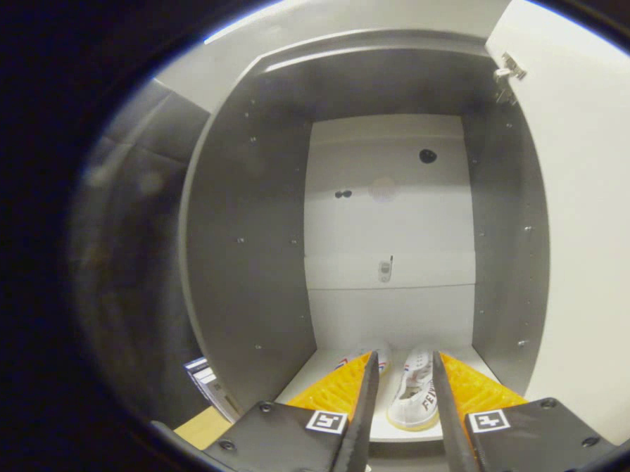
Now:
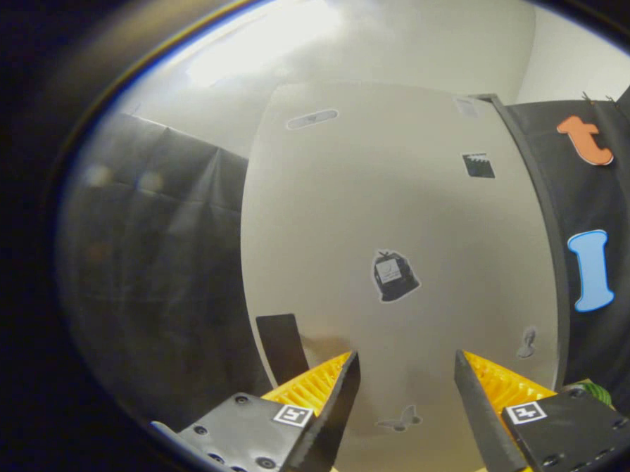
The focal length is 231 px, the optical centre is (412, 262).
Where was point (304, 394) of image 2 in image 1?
on the gripper
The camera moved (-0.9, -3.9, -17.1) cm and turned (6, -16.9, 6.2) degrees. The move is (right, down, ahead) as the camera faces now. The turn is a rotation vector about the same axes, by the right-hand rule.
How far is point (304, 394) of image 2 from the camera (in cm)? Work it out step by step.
Same point in image 1: it moves with the camera, so can't triangulate
Depth: about 8.2 cm
